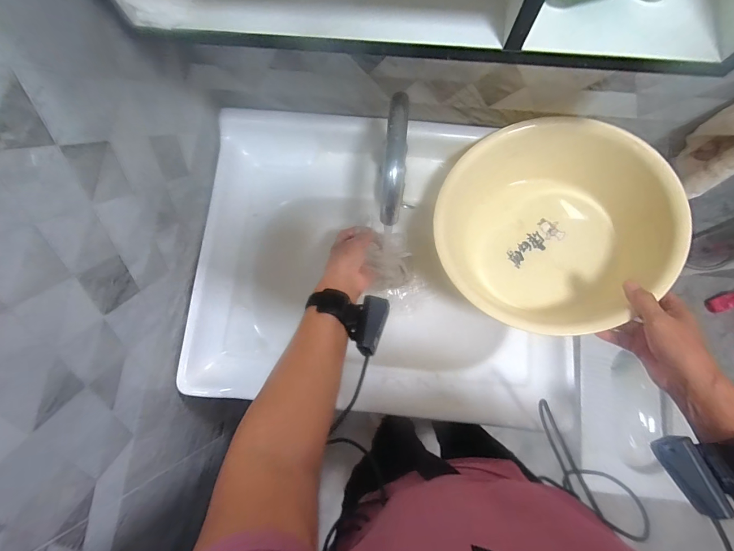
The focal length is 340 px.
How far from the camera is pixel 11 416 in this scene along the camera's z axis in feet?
0.969

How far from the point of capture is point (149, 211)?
44.6cm

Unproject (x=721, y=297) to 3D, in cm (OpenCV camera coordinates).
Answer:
(129.2, 8.1, 125.1)

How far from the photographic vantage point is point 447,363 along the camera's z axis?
672 mm

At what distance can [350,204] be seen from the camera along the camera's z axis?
66.2 cm

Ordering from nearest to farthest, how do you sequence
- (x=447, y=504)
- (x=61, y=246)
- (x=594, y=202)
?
(x=447, y=504) < (x=61, y=246) < (x=594, y=202)

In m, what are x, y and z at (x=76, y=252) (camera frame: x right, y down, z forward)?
(-0.293, -0.023, 0.346)

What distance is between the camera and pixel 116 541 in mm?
431

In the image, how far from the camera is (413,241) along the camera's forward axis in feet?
2.234

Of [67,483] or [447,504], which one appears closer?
[447,504]

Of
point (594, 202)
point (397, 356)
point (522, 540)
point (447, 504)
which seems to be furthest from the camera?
point (397, 356)

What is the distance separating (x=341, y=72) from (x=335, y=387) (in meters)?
0.428

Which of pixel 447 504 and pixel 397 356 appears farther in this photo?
pixel 397 356

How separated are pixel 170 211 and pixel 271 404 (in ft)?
1.104

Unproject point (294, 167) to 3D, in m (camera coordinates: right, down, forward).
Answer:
(-0.130, -0.195, 0.620)

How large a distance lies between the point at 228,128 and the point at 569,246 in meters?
0.596

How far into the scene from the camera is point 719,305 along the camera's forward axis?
4.140 ft

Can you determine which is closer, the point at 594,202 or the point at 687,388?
the point at 687,388

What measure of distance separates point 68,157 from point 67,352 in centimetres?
19.1

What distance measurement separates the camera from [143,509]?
478 mm

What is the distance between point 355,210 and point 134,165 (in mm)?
362

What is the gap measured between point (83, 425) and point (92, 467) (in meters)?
0.057

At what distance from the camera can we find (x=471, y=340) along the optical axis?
668mm
